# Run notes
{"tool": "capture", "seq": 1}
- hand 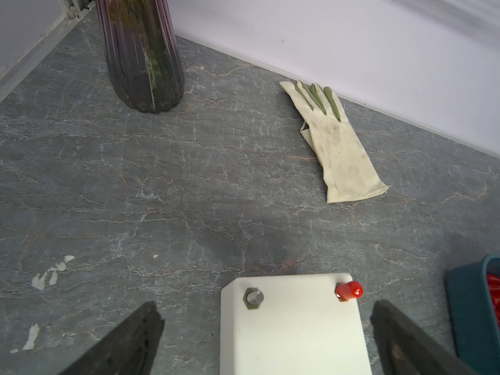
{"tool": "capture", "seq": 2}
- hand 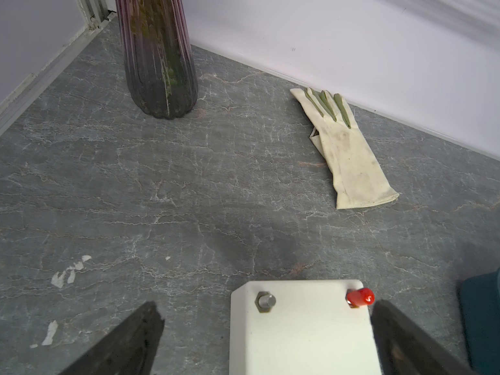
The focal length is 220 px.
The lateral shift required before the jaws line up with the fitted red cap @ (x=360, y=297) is 8 cm to the right.
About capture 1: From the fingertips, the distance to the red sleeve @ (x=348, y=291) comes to 11 cm.
